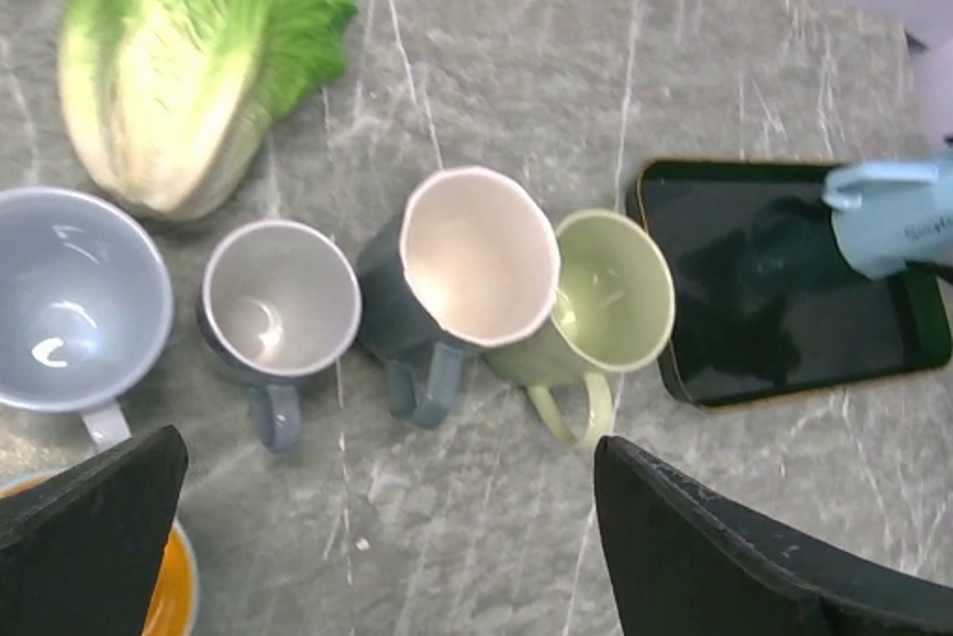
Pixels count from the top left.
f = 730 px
For alignment with the small pale-blue cup at (40, 283), would you move the gripper left or right?
A. left
B. right
A
What direction, left or right, puts the gripper in line with the orange-lined mug at (169, 623)?
A. right
B. left
B
To get my fingers lined up with the handle at (600, 418), which way and how far do I move sideways?
A. 4in to the right
B. 4in to the left
A
How much more forward travel do the fingers need to be level with the handle at (600, 418)?
A. 4in
B. 6in
B
Along the gripper's pointing direction, how far is the fingertip plane from the small pale-blue cup at (40, 283)?
A. 6in
B. 11in
A
